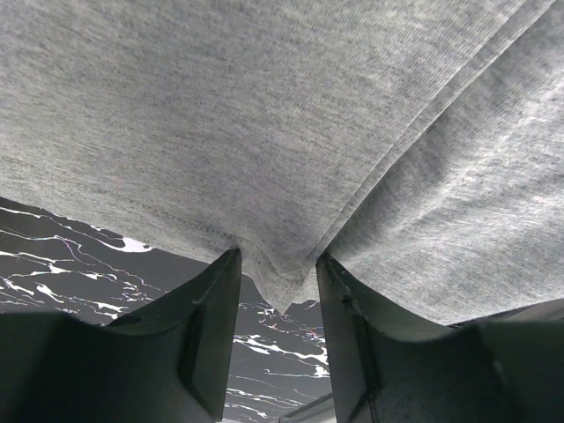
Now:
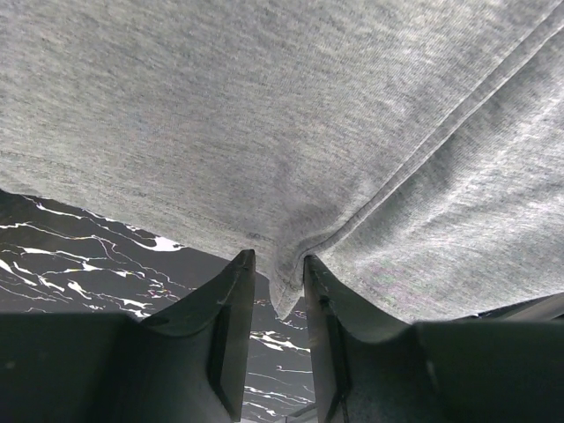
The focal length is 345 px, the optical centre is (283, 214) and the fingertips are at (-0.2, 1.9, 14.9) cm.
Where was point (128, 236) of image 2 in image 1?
[93, 236]
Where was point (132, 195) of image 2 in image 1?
[91, 192]
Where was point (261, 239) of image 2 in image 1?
[237, 240]
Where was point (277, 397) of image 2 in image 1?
[267, 400]
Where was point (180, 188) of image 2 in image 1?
[143, 183]
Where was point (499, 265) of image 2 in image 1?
[498, 266]
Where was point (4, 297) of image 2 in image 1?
out of view
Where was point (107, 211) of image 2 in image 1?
[65, 209]
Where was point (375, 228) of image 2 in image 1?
[361, 226]
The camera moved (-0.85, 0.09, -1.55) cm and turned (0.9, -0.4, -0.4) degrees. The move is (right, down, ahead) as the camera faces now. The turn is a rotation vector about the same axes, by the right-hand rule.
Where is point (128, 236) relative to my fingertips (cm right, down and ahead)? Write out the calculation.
Match in image 1: (93, 236)
Lens distortion: small
Corrected for the turn = (93, 236) rotated by (-0.9, 0.4, 0.4) degrees = (96, 240)
Parallax in x = 96 - 128 = -32 px
Pixels from centre = 96 - 283 = -187 px
Depth = (focal length * move right - pixels from centre * move ahead) / parallax = (345 * (-0.85) - (-187) * (-1.55)) / (-32) = (-293.25 - 289.85) / (-32) = -583.1 / (-32) = 18.2 cm
Right of the camera = (x - centre x) * depth / focal length = (128 - 283) * 18.2 / 345 = -8.2 cm
Down from the camera = (y - centre y) * depth / focal length = (236 - 214) * 18.2 / 345 = 1.2 cm
Offset = (right, down, depth) - fingertips = (-8.2, 1.2, 18.2) - (-0.2, 1.9, 14.9) = (-8.0, -0.7, 3.3) cm
Between the fingers? no
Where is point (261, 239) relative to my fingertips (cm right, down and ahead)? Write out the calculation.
Match in image 1: (237, 240)
Lens distortion: small
Corrected for the turn = (237, 240) rotated by (-0.9, 0.4, 0.4) degrees = (239, 245)
Parallax in x = 239 - 261 = -22 px
Pixels from centre = 239 - 283 = -44 px
Depth = (focal length * move right - pixels from centre * move ahead) / parallax = (345 * (-0.85) - (-44) * (-1.55)) / (-22) = (-293.25 - 68.2) / (-22) = -361.45 / (-22) = 16.4 cm
Right of the camera = (x - centre x) * depth / focal length = (261 - 283) * 16.4 / 345 = -1.0 cm
Down from the camera = (y - centre y) * depth / focal length = (239 - 214) * 16.4 / 345 = 1.2 cm
Offset = (right, down, depth) - fingertips = (-1.0, 1.2, 16.4) - (-0.2, 1.9, 14.9) = (-0.8, -0.7, 1.5) cm
Between the fingers? no
